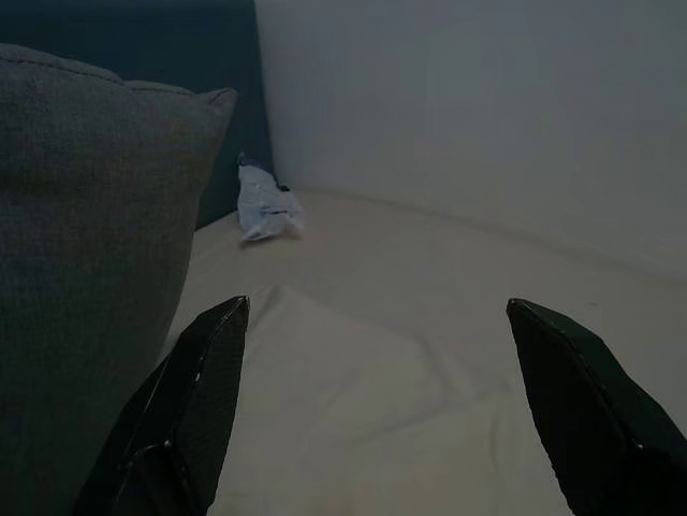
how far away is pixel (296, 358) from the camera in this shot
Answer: 49.2cm
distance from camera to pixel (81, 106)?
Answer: 19.0cm
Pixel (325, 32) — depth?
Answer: 89.3cm
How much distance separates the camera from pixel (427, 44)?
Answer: 82.1cm
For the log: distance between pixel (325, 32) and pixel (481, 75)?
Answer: 32.7cm
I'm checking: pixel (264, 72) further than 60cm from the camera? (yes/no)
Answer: Yes
